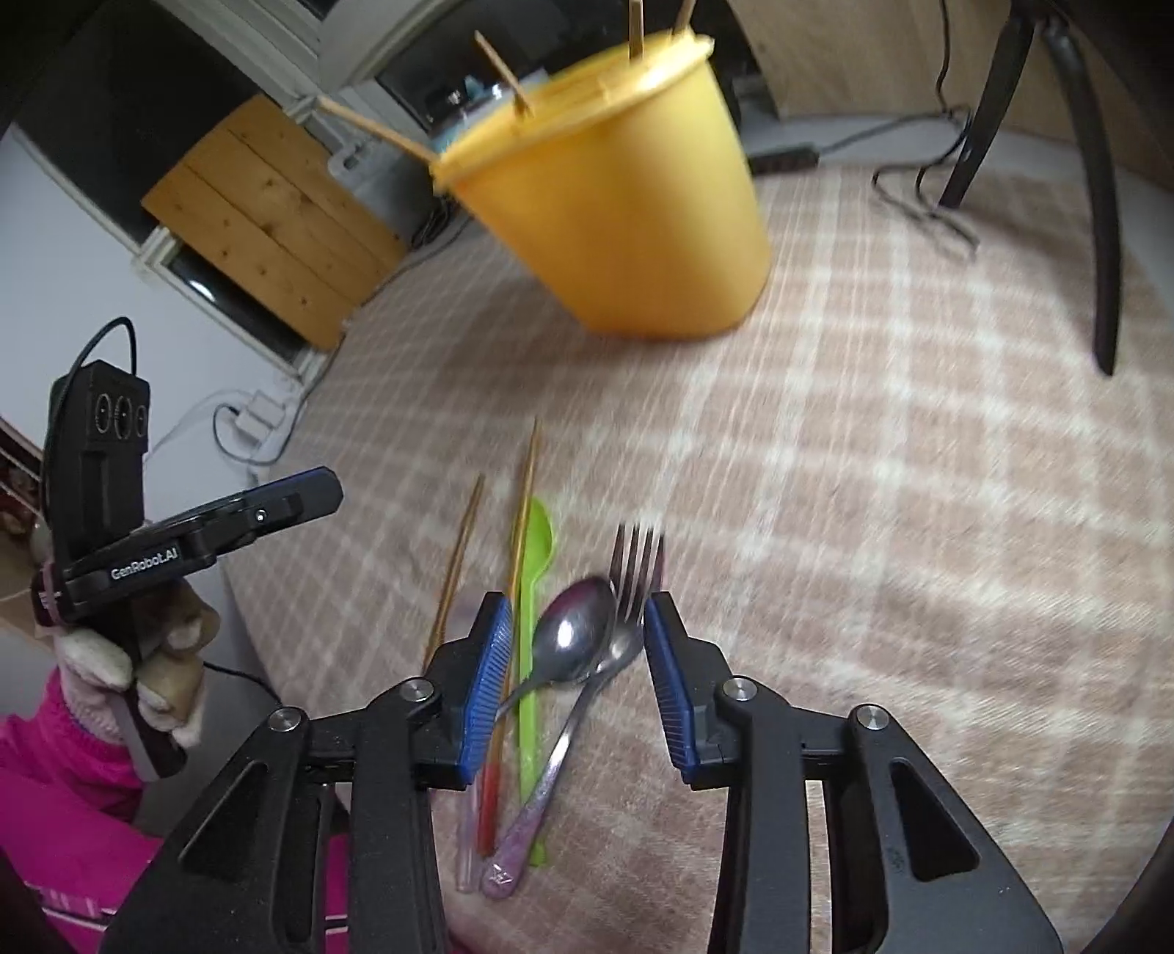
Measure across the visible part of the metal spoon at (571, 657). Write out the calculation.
True size ≈ 2.6 cm
Opposite edges: (533, 639), (593, 667)
Apparent size = √((593 - 533)² + (667 - 639)²) = 66 px
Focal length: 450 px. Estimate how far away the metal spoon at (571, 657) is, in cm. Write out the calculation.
Distance from the camera = focal length × true size / apparent size = 450 × 2.6 / 66 = 17.7 cm
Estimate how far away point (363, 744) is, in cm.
5.9
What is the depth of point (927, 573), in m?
0.12
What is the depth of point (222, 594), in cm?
49.0
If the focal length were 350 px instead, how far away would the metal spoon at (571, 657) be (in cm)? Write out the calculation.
Distance from the camera = focal length × true size / apparent size = 350 × 2.6 / 66 = 13.8 cm
